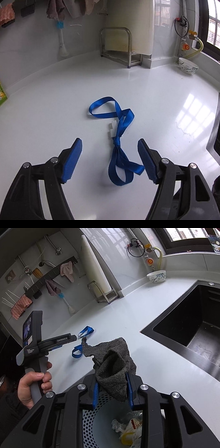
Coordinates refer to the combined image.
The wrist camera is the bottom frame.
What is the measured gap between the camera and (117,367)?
10.4 centimetres

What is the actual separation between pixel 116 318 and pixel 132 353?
201 millimetres

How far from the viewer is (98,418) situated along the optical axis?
29.9cm

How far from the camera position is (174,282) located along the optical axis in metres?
0.393

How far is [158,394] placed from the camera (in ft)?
0.205

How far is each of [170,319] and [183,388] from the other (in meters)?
0.207

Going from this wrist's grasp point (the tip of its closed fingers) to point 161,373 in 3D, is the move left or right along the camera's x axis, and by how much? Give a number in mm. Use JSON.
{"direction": "right", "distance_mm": 82}

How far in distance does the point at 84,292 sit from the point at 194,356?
29.96 inches

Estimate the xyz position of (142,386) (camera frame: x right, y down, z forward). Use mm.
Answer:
(26, 39, 73)

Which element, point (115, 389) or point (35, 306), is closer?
point (115, 389)

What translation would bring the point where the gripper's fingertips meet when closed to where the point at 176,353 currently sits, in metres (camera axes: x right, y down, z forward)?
(0.118, -0.017, 0.034)

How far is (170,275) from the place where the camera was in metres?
0.477

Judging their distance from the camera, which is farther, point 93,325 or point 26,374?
point 93,325

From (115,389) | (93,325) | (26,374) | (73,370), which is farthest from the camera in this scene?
(93,325)

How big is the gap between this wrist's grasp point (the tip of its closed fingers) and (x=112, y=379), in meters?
0.040

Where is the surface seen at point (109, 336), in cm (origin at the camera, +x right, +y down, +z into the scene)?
(-0.1, -0.4, 32.2)

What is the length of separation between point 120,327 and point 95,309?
15.76 inches

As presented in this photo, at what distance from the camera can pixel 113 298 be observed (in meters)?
0.586

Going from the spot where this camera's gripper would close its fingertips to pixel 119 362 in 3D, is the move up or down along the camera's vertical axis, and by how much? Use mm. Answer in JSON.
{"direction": "up", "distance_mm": 19}

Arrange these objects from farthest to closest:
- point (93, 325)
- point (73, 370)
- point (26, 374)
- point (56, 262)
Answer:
point (56, 262) > point (93, 325) > point (73, 370) > point (26, 374)

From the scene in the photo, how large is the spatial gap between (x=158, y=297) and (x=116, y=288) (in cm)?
29.0

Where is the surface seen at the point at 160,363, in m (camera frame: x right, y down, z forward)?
(0.091, 0.045, 0.165)

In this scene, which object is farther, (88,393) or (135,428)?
(135,428)

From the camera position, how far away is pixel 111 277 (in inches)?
20.55

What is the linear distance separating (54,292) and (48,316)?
8.09 inches

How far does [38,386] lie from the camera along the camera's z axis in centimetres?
16.4

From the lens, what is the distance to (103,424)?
305 mm
